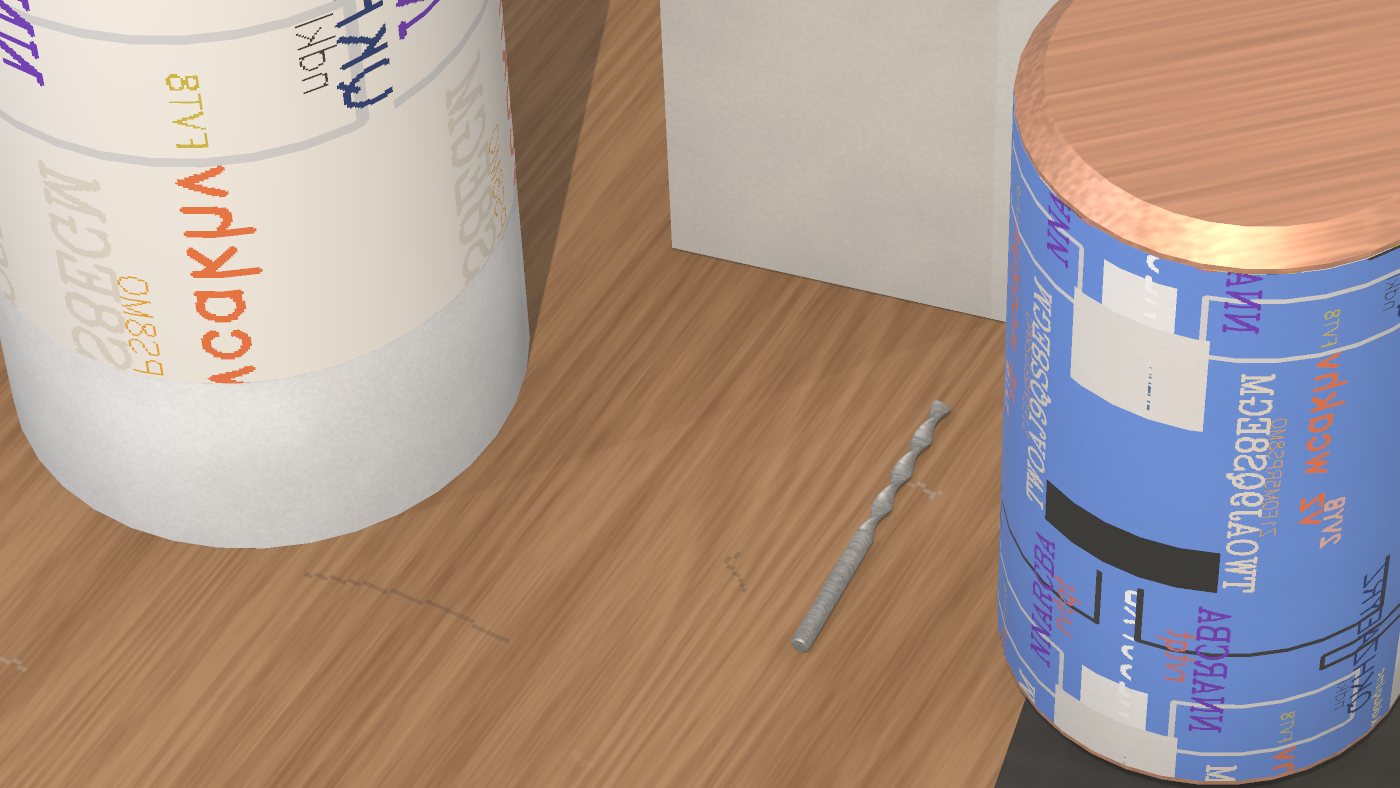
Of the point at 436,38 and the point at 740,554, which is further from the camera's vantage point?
the point at 740,554

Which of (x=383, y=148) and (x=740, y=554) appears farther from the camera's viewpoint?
(x=740, y=554)

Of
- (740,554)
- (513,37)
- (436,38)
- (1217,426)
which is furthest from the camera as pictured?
(513,37)

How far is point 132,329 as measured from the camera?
26.98 inches

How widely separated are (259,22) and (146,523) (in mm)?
116

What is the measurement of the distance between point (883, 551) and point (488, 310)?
75 millimetres

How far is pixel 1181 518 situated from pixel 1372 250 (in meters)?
0.057

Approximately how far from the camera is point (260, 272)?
67.4 centimetres

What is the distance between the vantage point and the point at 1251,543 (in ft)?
2.082

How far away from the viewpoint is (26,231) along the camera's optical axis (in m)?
0.682

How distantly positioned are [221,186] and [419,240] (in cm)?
3.9

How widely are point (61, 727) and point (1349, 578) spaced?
20.4 centimetres

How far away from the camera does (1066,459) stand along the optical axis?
639 millimetres

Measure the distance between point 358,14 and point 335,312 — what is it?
0.059 metres

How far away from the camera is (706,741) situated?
69.2 centimetres

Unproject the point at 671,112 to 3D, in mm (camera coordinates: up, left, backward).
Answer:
(47, 5, -738)

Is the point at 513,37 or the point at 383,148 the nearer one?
the point at 383,148

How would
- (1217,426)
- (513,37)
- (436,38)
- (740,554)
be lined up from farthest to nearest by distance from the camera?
(513,37), (740,554), (436,38), (1217,426)

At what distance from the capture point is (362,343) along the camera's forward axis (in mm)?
693

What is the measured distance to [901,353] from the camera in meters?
0.746

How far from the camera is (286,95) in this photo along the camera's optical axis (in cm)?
64.9

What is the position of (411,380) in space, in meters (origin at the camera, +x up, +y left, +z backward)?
(0.002, 0.046, -0.706)

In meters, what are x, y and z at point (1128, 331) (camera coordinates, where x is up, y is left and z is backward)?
(0.009, -0.059, -0.609)
